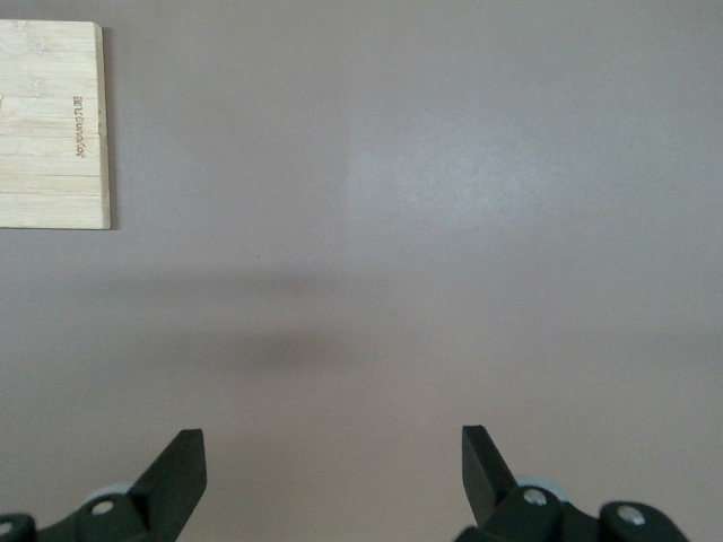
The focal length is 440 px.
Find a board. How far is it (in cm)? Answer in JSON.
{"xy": [53, 136], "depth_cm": 51.1}
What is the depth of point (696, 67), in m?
0.510
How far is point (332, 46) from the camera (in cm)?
51.2
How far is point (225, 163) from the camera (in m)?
0.530
